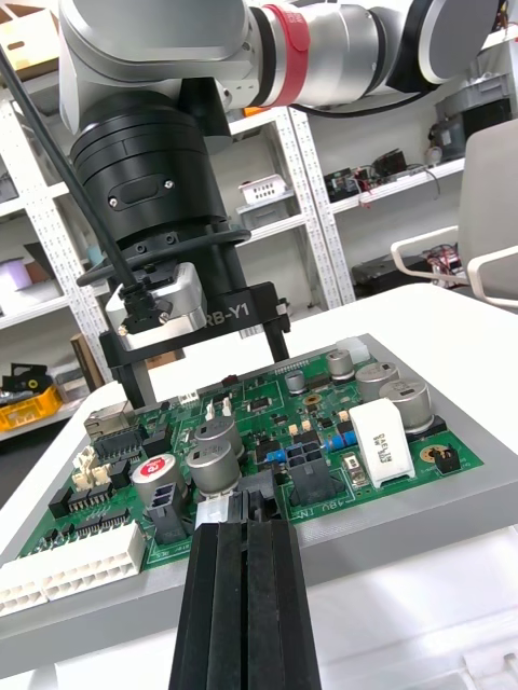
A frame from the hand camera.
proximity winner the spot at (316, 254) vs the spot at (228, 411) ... The spot at (228, 411).
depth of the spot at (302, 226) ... 2.536m.
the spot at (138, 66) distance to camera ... 0.263m.
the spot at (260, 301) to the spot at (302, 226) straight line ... 2.356m.
